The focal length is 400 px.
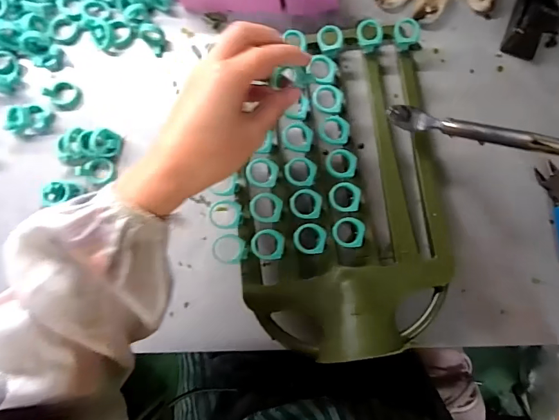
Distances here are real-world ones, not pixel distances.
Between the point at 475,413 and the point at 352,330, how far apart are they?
12.22 inches

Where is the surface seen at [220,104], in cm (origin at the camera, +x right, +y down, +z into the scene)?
(-3.7, -7.1, 28.2)

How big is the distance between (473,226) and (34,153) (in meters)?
0.471

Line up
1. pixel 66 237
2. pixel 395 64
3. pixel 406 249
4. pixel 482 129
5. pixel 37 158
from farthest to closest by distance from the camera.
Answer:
pixel 37 158 → pixel 395 64 → pixel 406 249 → pixel 482 129 → pixel 66 237

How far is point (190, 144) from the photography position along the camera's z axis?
27.9cm

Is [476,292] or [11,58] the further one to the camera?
[11,58]

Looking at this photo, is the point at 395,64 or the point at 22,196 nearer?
the point at 395,64

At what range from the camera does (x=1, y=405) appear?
0.267 m

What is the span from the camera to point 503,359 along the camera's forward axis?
3.483ft

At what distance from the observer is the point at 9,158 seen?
0.477 metres

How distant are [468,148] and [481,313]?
174 millimetres

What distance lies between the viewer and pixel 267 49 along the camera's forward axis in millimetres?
302

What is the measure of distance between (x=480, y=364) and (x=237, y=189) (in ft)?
3.376

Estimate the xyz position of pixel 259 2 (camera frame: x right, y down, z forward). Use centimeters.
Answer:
(-1.7, -22.2, 44.2)

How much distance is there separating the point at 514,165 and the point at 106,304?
39.4cm

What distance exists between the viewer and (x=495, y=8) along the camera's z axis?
1.414 ft

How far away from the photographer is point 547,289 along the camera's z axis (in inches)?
15.01

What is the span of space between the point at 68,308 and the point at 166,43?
0.306 metres

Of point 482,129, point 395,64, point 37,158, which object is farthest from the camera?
point 37,158

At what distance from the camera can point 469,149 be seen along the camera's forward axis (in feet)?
1.327

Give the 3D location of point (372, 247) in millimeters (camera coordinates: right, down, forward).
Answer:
(91, 35, 376)

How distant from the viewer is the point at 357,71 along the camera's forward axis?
1.425 feet

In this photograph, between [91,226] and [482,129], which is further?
[482,129]
